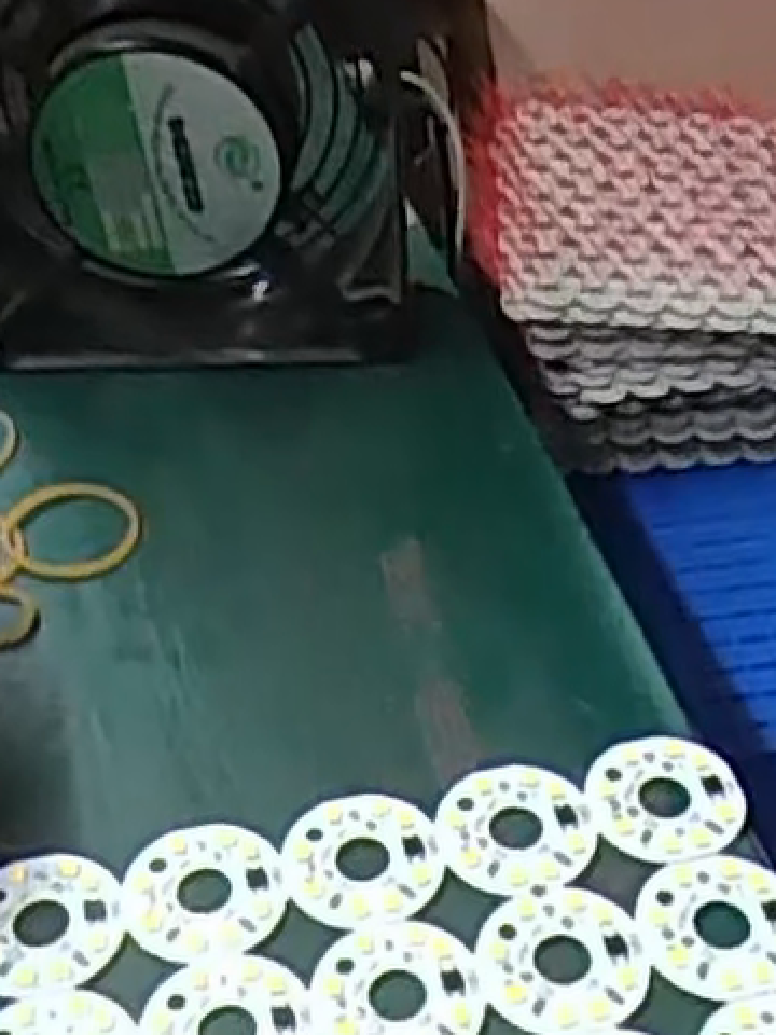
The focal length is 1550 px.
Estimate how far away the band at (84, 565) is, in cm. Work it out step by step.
Edge pixels: (3, 531), (143, 531)
Physical span ≈ 3.4 cm
Span in pixels = 143 - 3 = 140 px
Depth = focal length · physical span / span in pixels = 1550 · 3.4 / 140 = 37.6 cm
